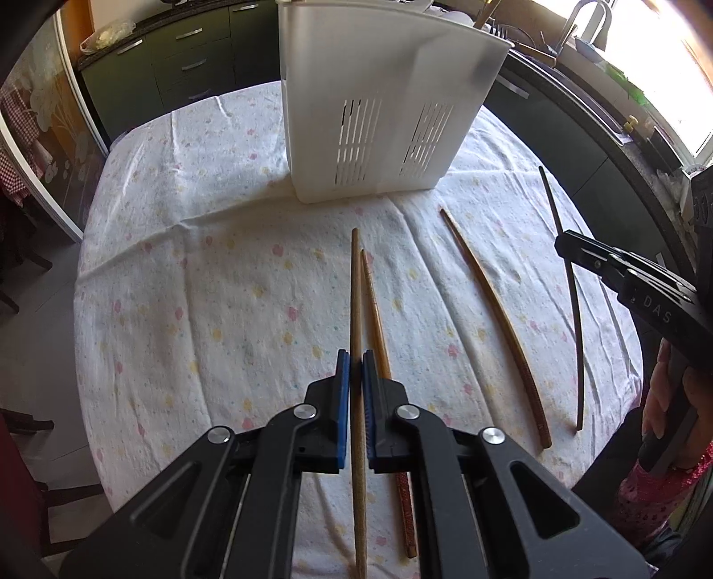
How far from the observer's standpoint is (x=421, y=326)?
7.32 inches

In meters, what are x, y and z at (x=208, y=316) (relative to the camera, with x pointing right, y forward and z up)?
(-0.100, 0.169, -0.017)

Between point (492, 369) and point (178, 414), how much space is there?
0.222 m

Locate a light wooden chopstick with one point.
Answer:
(355, 294)

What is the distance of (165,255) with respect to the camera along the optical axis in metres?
0.181

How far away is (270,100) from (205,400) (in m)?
0.344

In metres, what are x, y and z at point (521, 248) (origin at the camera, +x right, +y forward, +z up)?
(0.162, 0.229, 0.042)

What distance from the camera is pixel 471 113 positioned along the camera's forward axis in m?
0.156

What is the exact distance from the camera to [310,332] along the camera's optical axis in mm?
175

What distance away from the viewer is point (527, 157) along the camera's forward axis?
0.304 m

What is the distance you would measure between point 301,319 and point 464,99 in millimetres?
188

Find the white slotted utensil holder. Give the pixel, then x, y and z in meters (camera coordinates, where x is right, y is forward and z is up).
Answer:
(383, 103), at (0.018, 0.138, 0.115)

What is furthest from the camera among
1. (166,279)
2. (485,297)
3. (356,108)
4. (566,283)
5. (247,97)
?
(247,97)

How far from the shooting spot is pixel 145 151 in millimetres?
229

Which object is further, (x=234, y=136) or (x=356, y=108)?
(x=234, y=136)

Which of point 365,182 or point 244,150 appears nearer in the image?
point 365,182

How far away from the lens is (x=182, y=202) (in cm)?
20.2

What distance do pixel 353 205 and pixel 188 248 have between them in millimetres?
138

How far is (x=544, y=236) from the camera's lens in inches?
9.57
